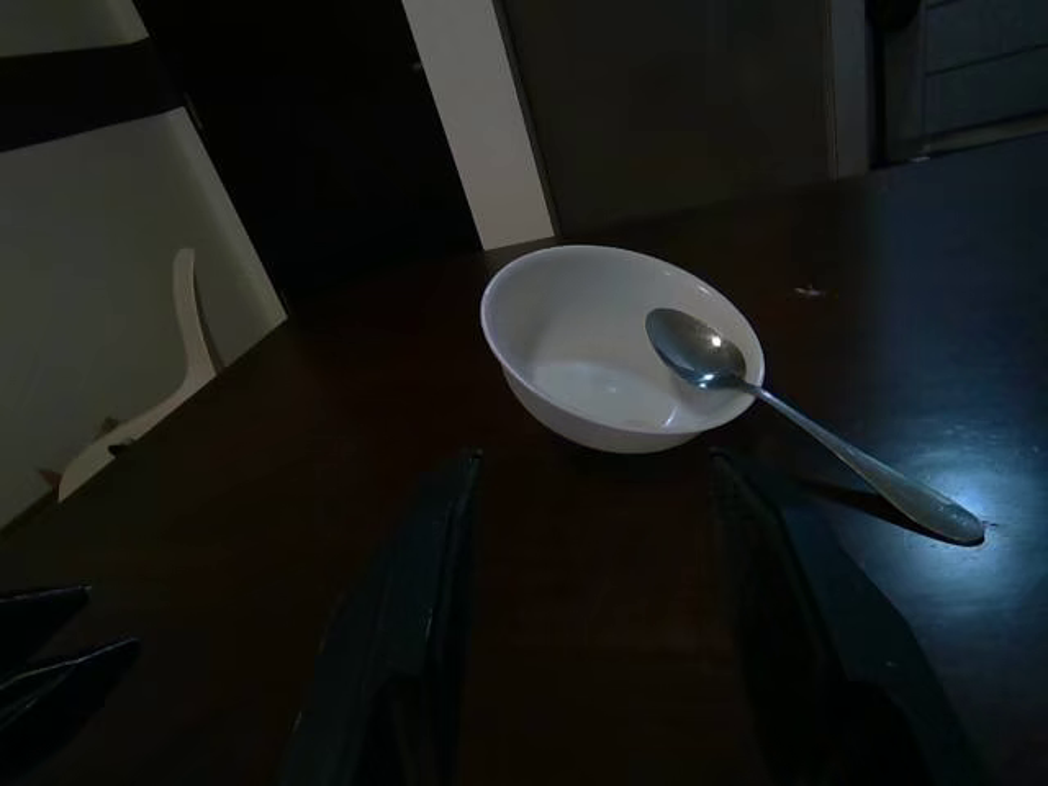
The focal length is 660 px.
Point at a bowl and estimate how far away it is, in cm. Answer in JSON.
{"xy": [565, 310], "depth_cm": 40.5}
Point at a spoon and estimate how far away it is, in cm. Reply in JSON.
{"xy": [685, 343], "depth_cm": 37.1}
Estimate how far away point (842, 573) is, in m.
0.075
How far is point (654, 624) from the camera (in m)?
0.262
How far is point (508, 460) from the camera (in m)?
0.402
